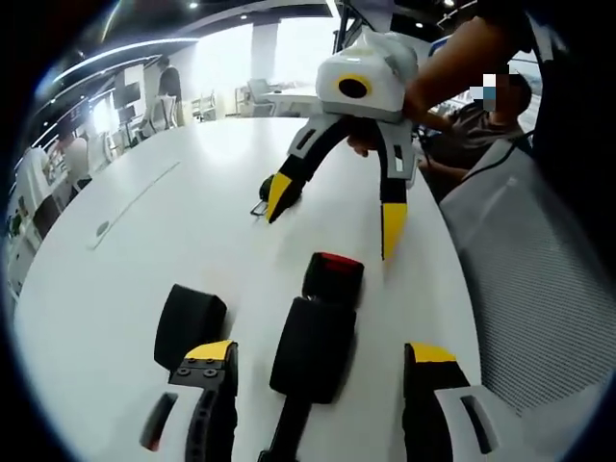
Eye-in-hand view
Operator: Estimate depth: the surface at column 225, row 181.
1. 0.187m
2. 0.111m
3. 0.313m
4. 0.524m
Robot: 3.
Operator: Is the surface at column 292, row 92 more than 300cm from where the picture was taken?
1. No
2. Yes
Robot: 1.
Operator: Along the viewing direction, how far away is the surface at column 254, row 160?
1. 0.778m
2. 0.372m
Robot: 2.
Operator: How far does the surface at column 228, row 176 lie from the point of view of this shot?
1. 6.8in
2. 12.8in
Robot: 2.
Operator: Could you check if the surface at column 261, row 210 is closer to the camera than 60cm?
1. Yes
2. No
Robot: 1.
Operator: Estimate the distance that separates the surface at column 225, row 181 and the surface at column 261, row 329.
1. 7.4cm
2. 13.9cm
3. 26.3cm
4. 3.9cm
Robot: 3.
